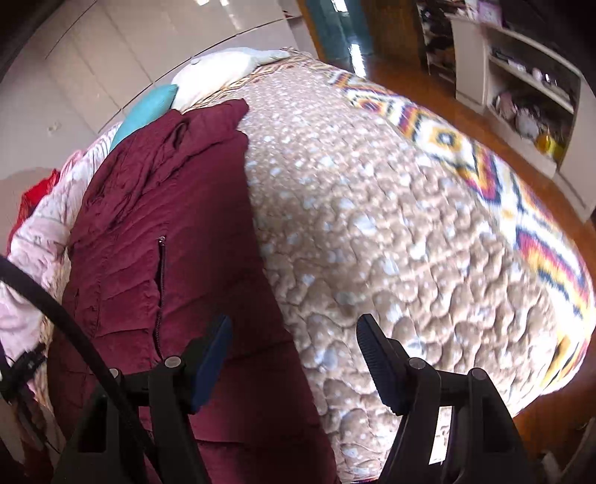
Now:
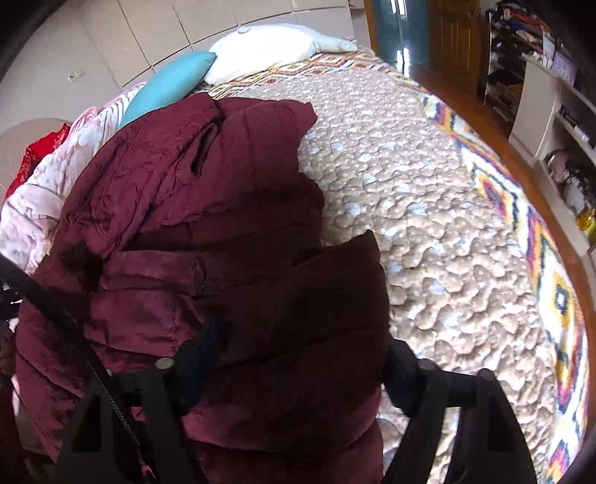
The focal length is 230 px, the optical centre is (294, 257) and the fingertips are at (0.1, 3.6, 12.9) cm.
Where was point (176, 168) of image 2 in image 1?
[163, 148]
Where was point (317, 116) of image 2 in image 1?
[250, 110]
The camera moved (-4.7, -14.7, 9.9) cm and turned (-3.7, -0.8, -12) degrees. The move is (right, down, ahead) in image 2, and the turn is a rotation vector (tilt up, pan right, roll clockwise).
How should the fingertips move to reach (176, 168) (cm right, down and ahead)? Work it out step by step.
In image 1: (163, 148)
Lens distortion: too large to triangulate
Depth by eye ≈ 18.2 cm
Right of the camera ≈ -10.9 cm
Down from the camera ≈ -8.3 cm
Offset = (right, down, depth) - fingertips = (-10.9, -8.3, 18.2) - (0.1, 3.6, 12.9) = (-11.0, -11.9, 5.3) cm
Would the fingertips close on that exact spot? no
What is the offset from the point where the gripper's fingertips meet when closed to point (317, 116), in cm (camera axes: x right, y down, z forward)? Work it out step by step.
In image 1: (250, 110)
Lens distortion: too large to triangulate
Depth by eye ≈ 25.5 cm
Right of the camera ≈ 3.0 cm
Down from the camera ≈ -18.1 cm
Offset = (right, down, depth) - fingertips = (3.0, -18.1, 25.5) - (0.1, 3.6, 12.9) = (2.9, -21.7, 12.6) cm
Would the fingertips close on that exact spot? no
